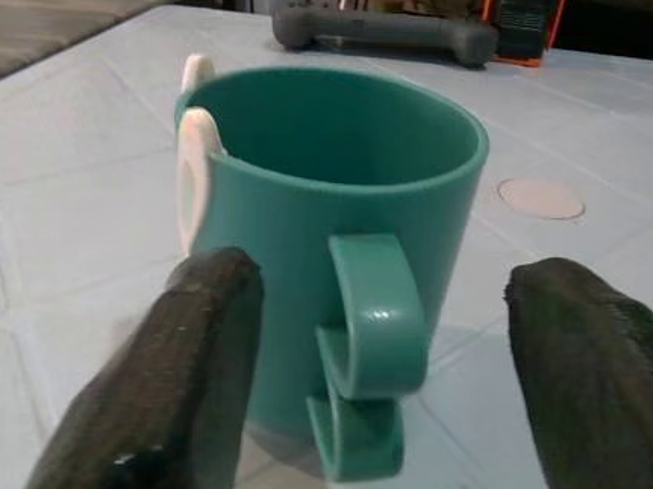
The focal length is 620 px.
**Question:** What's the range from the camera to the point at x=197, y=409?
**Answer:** The point at x=197, y=409 sits 6 cm from the camera.

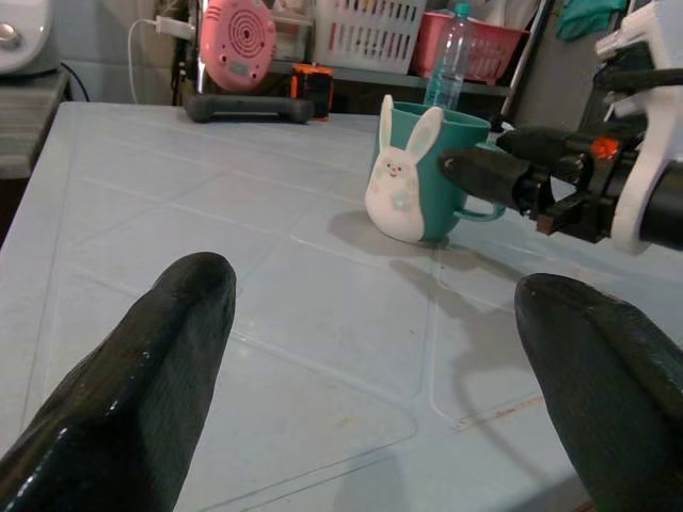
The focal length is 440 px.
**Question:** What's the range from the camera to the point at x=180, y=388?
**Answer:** The point at x=180, y=388 sits 7 cm from the camera.

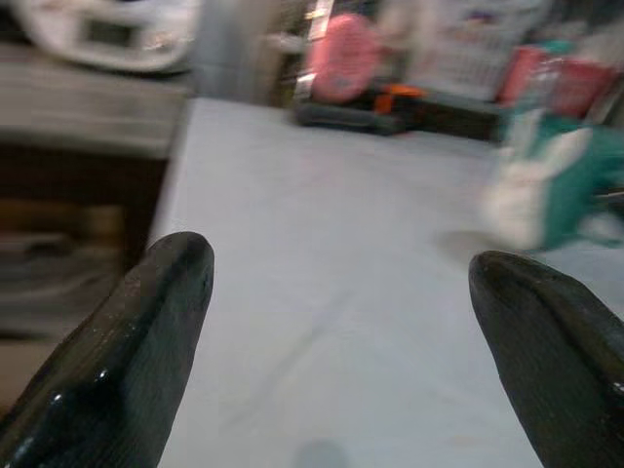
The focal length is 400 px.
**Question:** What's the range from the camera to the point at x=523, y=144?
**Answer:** The point at x=523, y=144 sits 30 cm from the camera.

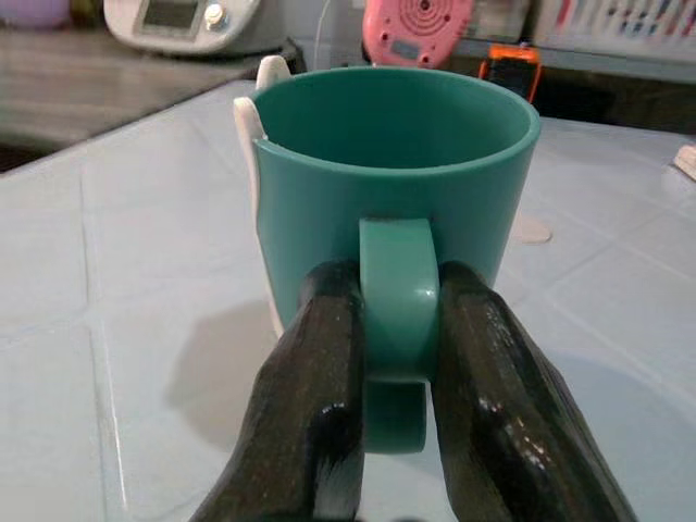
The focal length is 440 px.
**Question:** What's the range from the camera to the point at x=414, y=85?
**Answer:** The point at x=414, y=85 sits 15 cm from the camera.

